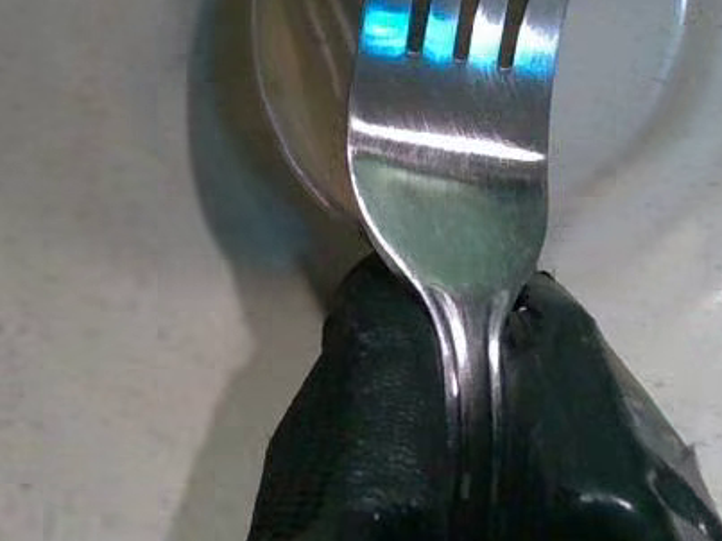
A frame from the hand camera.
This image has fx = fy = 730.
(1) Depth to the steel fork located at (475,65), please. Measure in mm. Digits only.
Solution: 92
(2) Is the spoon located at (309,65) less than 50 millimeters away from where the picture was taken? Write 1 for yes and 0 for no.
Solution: 0
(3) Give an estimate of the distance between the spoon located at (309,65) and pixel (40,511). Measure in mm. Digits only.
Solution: 64
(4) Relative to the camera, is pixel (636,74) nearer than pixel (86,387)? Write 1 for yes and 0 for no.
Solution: 0
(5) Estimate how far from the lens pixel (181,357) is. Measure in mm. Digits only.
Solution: 99
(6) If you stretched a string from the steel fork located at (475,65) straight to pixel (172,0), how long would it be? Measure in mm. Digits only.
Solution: 42
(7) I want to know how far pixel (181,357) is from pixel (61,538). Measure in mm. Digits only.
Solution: 25
